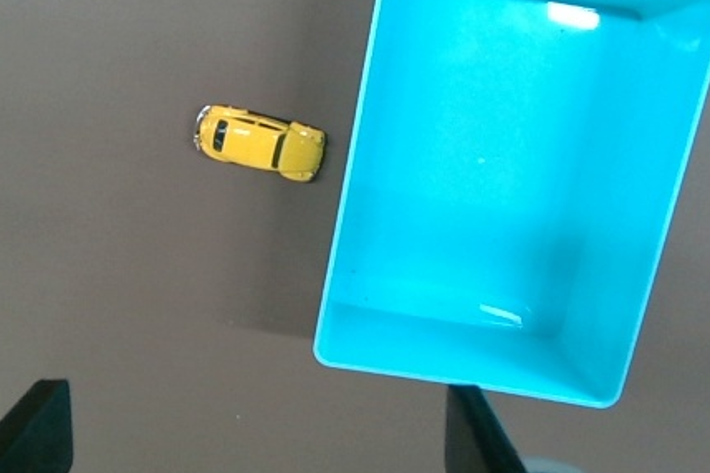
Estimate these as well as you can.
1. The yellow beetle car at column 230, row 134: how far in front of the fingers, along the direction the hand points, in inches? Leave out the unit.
14.6
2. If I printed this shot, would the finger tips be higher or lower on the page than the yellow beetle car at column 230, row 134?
lower
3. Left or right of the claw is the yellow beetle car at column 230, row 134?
left
